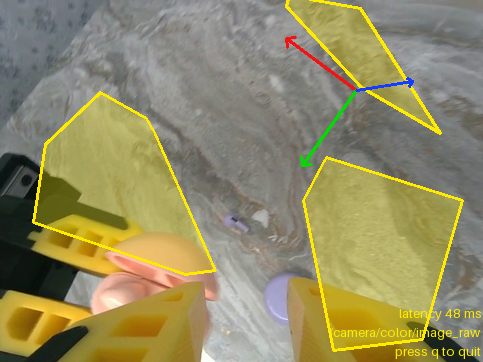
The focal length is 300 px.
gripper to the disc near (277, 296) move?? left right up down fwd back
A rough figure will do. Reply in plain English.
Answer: For the tool tip to get to the disc near (277, 296), move it 3 cm right, 15 cm down and 14 cm forward.
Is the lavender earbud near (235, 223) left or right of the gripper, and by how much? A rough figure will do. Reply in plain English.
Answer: For the fingers to line up with the lavender earbud near (235, 223), the hand should shift 1 cm left.
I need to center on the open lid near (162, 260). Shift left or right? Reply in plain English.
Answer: Aligning the TCP with the open lid near (162, 260) requires a shift to the left.
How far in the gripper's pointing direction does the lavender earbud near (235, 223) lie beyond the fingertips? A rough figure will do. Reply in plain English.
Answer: The approach-axis offset between the TCP and the lavender earbud near (235, 223) is 21 cm.
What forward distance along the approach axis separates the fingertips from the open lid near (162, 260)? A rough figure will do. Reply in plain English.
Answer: Counting only the direction the gripper points, the open lid near (162, 260) is ahead of the jaw tips by 2 cm.
